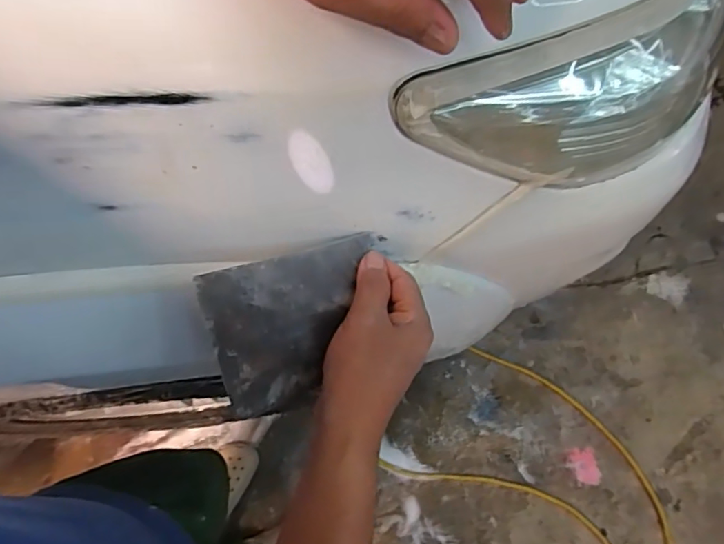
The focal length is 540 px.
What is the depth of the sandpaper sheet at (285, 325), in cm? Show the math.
Endpoints: (195, 286), (377, 238)
Real size ≈ 12.9 cm
Size in pixels = √((377 - 195)² + (286 - 238)²) = 188 px
Depth = focal length × real size / size in pixels = 540 × 12.9 / 188 = 37.1 cm
